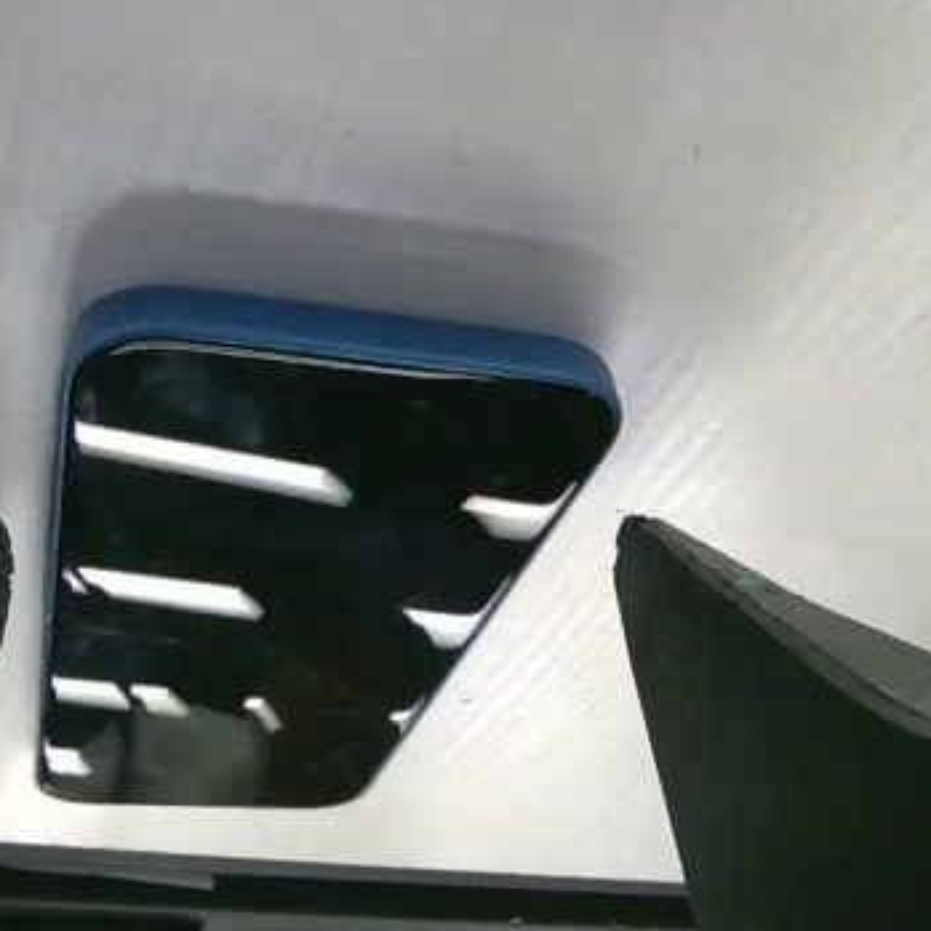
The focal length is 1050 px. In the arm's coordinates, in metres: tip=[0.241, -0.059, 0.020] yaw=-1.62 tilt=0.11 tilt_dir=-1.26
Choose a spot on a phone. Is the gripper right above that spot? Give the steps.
Phone: at (302, 494)
Going straight down, the gripper lands at: (311, 533)
Offset right in the image ≈ -0.001 m
Offset up in the image ≈ 0.009 m
Image right, in the arm's axes = (cos(yaw), sin(yaw)) = (cos(-1.62), sin(-1.62)) = (-0.049, -0.999)
Image up, in the arm's axes = (-sin(yaw), cos(yaw)) = (0.999, -0.049)
Move = offset right * image right + offset up * image up = -0.001 * (-0.049, -0.999) + 0.009 * (0.999, -0.049) = (0.009, 0.001) m
Goal = tip + move = (0.241, -0.059) + (0.009, 0.001) = (0.250, -0.058) m
Distance to move = sqrt(0.009^2 + 0.001^2) = 0.009 m
Lined up (within 0.02 m)? 0.009 < 0.02, so yes
